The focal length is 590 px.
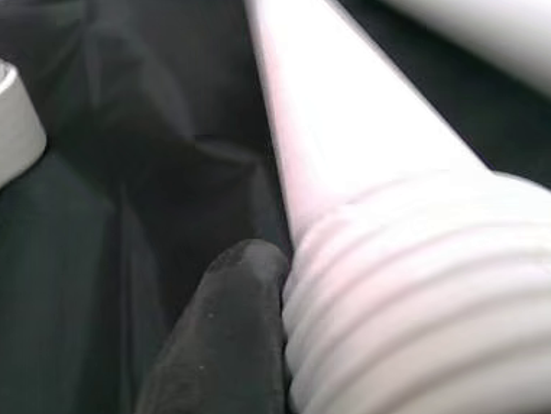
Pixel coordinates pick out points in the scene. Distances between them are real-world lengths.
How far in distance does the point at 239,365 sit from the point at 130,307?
0.110 meters

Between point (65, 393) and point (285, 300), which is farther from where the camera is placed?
point (65, 393)

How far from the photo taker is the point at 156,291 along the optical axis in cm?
17.0

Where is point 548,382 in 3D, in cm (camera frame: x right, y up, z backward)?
(3.0, -2.0, -6.7)

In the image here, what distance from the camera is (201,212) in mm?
194

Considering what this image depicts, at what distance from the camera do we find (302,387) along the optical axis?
0.072 metres

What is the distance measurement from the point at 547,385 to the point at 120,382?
10.8 cm

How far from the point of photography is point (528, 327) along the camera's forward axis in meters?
0.072

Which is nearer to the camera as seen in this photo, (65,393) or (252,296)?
(252,296)

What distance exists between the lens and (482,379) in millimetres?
69

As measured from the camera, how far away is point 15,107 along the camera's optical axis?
0.814 feet

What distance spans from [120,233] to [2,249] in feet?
0.166

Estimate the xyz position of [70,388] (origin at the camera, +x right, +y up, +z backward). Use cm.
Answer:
(-5.3, -4.7, -14.9)

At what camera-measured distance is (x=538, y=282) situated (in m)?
0.077

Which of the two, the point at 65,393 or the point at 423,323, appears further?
the point at 65,393

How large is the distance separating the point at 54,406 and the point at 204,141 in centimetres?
11.5

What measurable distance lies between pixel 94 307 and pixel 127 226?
1.43 inches

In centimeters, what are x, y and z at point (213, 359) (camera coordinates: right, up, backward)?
(-0.7, -1.7, -6.4)

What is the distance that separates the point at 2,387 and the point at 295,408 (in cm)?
11.6

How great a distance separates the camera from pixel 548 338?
0.071 metres

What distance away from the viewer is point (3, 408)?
0.487 feet
